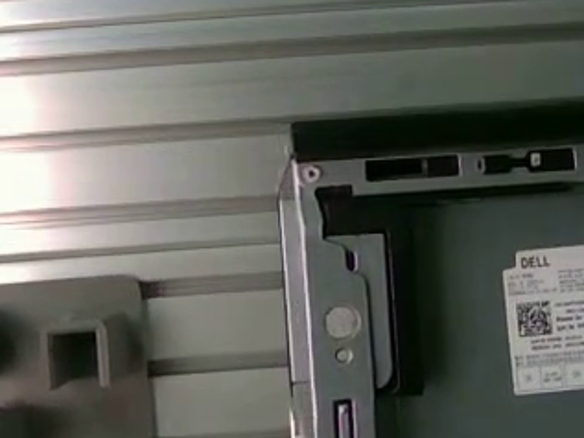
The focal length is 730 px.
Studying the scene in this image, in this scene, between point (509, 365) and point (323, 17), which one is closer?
point (509, 365)

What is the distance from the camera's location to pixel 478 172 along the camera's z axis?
0.209 m

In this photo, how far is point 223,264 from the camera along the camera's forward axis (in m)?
0.374

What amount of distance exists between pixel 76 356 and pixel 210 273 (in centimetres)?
7.7

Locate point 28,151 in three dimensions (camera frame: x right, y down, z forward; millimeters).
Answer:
(-136, -35, 373)

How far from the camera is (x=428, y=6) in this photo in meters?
0.384

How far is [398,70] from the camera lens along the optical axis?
382 mm

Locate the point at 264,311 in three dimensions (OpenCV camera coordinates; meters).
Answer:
(-0.014, 0.048, 0.374)

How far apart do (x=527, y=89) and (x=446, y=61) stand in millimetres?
45

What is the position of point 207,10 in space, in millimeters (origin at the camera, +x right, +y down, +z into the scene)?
(-44, -109, 380)

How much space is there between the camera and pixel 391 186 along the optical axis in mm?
209

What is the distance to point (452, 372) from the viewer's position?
21.6 cm

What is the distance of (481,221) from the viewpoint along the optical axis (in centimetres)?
21.8

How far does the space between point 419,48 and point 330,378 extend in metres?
0.233

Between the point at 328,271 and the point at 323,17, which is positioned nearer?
the point at 328,271

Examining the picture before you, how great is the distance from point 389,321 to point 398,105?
199 millimetres

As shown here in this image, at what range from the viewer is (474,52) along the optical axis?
15.13 inches

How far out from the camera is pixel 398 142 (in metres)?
0.210

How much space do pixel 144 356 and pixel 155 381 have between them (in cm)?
1.5

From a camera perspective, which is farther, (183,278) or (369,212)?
(183,278)

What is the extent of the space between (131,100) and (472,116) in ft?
0.582
